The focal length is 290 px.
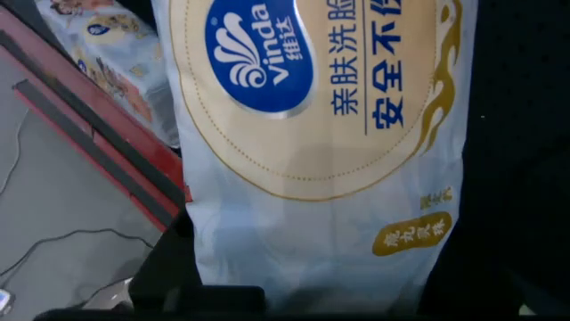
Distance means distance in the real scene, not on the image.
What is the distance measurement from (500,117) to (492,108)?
14mm

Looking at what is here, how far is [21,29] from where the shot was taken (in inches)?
19.55

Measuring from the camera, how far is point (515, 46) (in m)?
0.309

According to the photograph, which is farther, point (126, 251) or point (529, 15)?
point (126, 251)

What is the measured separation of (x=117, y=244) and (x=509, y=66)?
4.126 feet

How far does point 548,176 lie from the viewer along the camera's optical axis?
0.354 m

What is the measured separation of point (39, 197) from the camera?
3.933 ft

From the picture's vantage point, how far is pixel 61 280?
107.5 centimetres

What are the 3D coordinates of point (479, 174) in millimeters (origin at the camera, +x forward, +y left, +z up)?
(396, -269, -18)

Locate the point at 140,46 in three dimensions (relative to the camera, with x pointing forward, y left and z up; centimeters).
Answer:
(31.1, 14.9, 12.1)

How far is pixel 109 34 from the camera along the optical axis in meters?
0.321

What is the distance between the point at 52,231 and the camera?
3.748ft

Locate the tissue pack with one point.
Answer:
[320, 179]

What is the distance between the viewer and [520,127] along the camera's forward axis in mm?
350

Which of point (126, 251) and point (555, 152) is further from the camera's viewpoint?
point (126, 251)

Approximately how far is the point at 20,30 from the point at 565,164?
2.678ft

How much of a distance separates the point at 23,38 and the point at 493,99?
726 mm

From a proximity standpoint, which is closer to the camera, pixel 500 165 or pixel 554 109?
pixel 554 109
